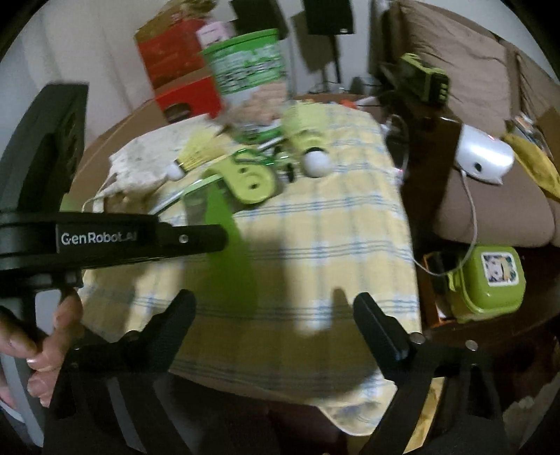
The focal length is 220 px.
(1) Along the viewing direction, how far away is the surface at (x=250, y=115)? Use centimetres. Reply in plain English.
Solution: I'd estimate 23.6 cm.
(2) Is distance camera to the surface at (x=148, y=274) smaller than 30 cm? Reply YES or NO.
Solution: YES
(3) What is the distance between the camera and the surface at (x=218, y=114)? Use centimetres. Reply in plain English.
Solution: Somewhere near 60.8 cm.
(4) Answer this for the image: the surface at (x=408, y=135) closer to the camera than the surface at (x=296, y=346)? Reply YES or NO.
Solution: NO
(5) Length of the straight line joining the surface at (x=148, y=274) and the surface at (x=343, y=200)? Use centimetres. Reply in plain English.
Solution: Just about 20.0 cm.
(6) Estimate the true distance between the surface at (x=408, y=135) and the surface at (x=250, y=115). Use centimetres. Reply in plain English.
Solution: Just about 37.2 cm.
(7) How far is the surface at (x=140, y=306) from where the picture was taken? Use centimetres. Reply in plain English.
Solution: It's 16.5 cm away.
